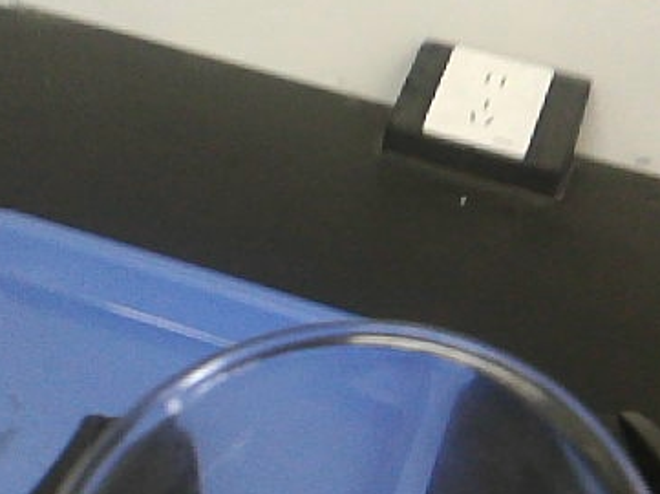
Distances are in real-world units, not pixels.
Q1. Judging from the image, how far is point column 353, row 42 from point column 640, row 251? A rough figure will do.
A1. about 32 cm

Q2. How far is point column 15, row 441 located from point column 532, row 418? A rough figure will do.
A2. about 40 cm

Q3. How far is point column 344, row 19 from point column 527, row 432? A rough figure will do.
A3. about 73 cm

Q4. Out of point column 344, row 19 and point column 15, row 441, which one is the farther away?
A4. point column 344, row 19

